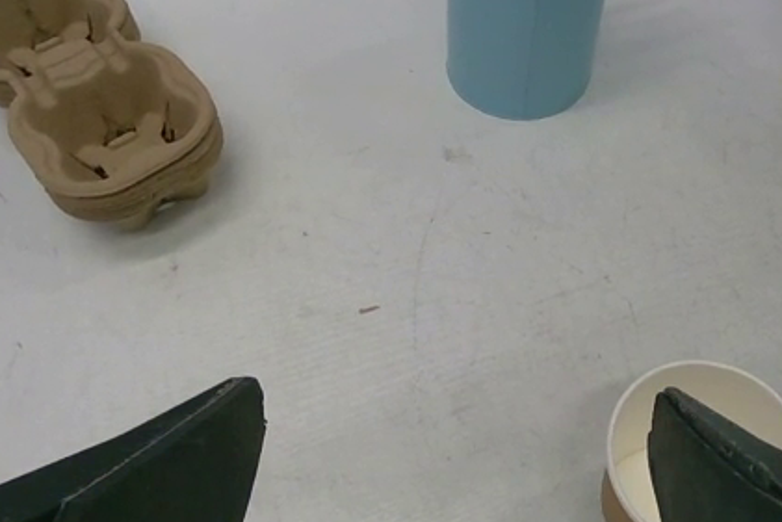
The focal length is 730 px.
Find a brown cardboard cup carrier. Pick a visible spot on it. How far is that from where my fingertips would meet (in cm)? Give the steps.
Where the fingertips would meet: at (452, 401), depth ≈ 14.9 cm
Brown cardboard cup carrier: at (116, 127), depth ≈ 43.5 cm
Ahead = object depth − fingertip depth = 43.5 − 14.9 = 28.6 cm
Right of the fingertips ≈ -21.2 cm
Down from the fingertips ≈ -13.1 cm
Total distance = √(ahead² + right² + down²) = √(28.6² + (-21.2)² + (-13.1)²) = 37.9 cm
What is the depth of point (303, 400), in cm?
40.7
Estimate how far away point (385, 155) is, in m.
0.490
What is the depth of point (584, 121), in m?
0.511
